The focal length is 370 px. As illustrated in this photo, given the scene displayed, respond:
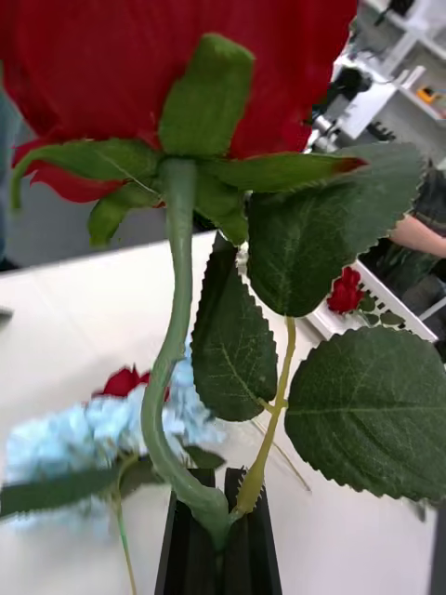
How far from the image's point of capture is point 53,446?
1.052 ft

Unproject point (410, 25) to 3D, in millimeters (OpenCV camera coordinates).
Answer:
(2424, -3492, 4619)

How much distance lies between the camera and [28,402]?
405mm

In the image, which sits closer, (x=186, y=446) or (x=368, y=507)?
(x=186, y=446)

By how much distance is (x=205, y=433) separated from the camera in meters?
0.452

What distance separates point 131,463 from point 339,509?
360 millimetres

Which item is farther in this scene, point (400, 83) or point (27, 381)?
point (400, 83)

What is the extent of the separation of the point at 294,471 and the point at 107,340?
13.28 inches

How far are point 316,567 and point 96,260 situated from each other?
0.544 meters

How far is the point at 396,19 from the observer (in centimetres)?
467.7

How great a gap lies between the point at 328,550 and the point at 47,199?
186.2 centimetres

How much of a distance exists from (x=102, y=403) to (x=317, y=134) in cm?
213.4

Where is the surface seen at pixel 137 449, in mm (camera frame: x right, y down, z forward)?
(-78, 143, 343)

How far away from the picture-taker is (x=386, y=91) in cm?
256.1

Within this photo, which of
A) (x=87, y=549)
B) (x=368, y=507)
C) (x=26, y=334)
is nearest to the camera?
(x=87, y=549)

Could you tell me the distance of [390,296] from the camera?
0.954 metres

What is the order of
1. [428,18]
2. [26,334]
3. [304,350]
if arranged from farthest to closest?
[428,18] → [304,350] → [26,334]

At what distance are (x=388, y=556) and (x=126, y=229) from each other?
69.78 inches

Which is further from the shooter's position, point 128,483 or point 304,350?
point 304,350

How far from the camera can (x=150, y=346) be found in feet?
1.807

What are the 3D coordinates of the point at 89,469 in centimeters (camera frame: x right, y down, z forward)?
(-11.1, 14.5, 30.5)

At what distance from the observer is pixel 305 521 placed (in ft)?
1.631

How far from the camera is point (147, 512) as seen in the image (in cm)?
39.6
